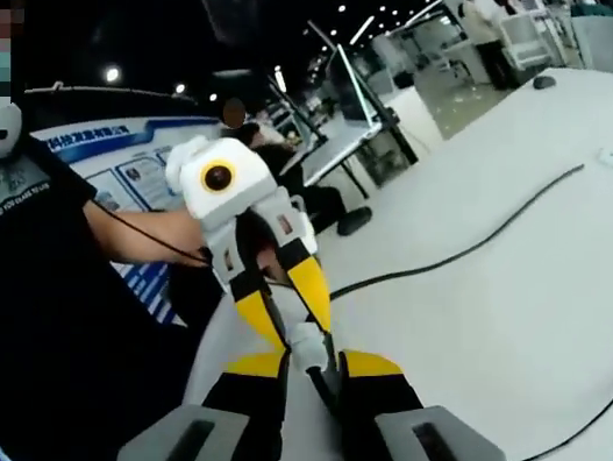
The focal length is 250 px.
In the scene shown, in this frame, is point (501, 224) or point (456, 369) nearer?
point (456, 369)

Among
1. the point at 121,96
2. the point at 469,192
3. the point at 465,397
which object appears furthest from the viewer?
the point at 121,96

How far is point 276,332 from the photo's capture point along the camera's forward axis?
15.6 centimetres

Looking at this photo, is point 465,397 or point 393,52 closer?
point 465,397

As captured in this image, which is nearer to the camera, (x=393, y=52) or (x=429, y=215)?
(x=429, y=215)

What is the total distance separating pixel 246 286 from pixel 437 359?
8.99 inches

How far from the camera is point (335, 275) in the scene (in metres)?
0.50

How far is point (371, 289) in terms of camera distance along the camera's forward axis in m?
0.40

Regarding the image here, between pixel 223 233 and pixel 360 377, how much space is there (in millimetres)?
160

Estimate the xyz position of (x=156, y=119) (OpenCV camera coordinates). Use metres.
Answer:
(-1.696, -1.265, 2.205)

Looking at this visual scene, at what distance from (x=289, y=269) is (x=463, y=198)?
39.0 cm

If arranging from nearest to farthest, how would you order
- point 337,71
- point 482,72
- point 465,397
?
point 465,397 < point 337,71 < point 482,72

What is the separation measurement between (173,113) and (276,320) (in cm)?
335.0

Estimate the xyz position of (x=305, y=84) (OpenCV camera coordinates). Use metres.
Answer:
(-0.018, -2.889, 4.263)

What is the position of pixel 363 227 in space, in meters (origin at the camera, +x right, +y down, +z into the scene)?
(0.133, -0.007, 0.566)

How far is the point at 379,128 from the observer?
23.04 inches

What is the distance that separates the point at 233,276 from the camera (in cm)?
18.0

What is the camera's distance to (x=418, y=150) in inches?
72.17

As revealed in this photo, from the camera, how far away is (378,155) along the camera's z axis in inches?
105.40

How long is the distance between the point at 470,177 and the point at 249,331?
509mm

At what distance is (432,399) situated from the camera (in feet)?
0.63

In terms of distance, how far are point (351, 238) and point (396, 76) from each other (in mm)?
5086

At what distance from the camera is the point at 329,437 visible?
229 millimetres
